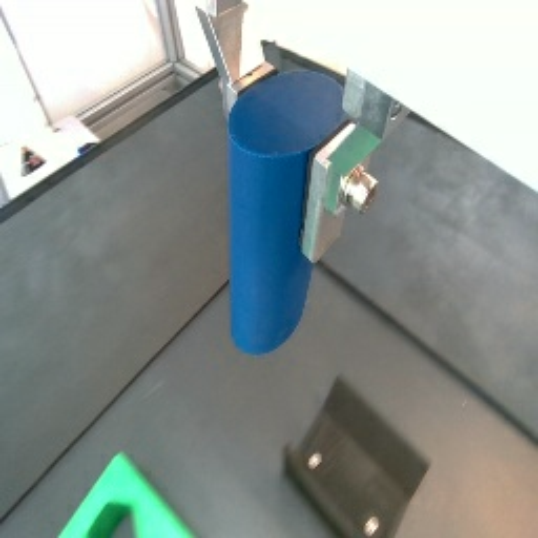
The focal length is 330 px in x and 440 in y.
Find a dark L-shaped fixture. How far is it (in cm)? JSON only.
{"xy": [354, 469], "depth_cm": 37.9}
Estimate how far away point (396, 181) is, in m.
0.474
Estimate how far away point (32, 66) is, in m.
0.720
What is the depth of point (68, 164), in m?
0.415
